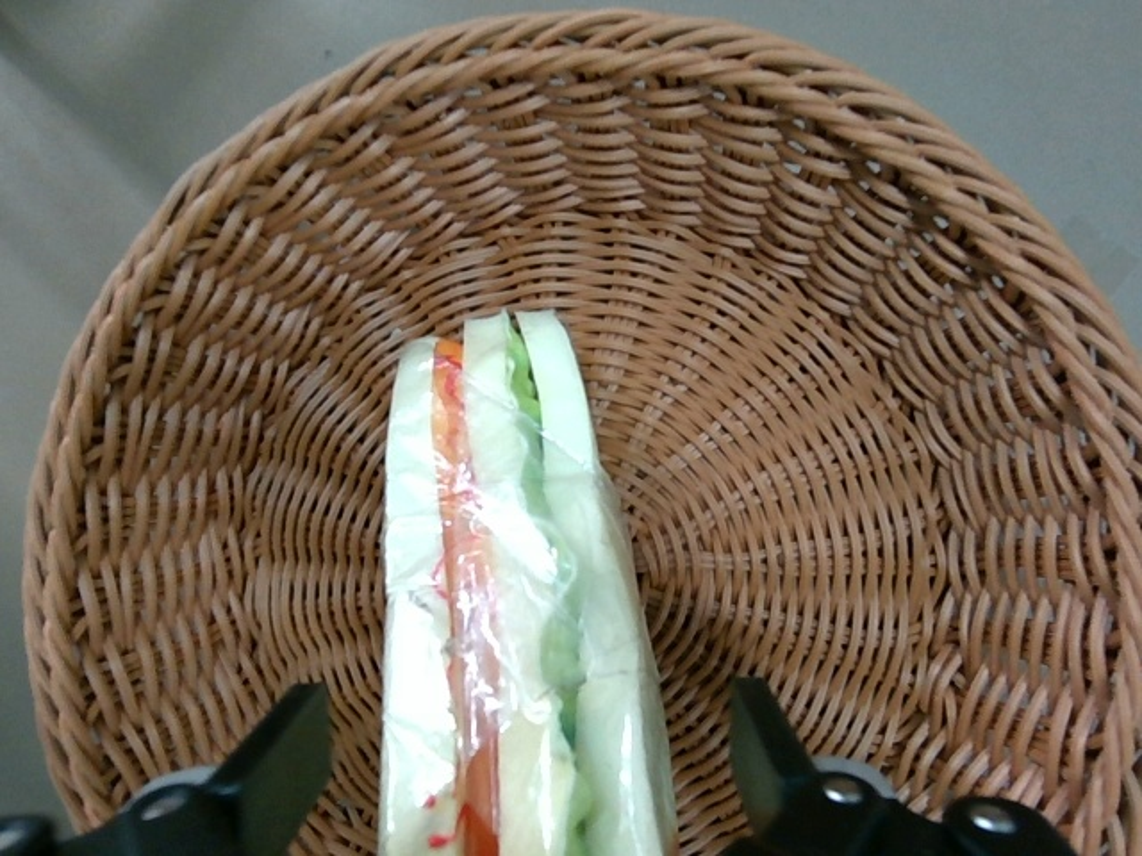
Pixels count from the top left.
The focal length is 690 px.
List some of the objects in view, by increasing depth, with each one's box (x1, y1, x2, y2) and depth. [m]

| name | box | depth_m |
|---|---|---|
| wrapped sandwich | [380, 312, 676, 856] | 0.117 |
| brown wicker basket | [25, 12, 1142, 854] | 0.204 |

